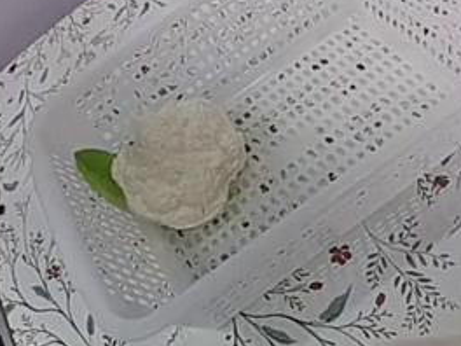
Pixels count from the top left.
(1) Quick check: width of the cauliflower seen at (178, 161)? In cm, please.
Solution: roughly 9 centimeters
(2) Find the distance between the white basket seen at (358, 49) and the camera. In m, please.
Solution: It's 0.51 meters away.
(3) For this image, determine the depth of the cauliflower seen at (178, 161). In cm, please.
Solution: The camera is 43 centimeters from the cauliflower seen at (178, 161).
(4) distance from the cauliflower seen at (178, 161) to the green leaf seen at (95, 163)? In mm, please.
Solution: approx 86 millimeters
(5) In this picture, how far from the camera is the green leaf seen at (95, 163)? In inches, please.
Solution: The depth is 18 inches.
